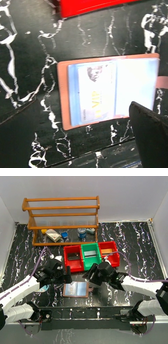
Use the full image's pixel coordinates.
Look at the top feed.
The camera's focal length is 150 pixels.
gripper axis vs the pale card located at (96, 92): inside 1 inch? No.
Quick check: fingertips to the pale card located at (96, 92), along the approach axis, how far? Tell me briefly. It's 1.9 inches.
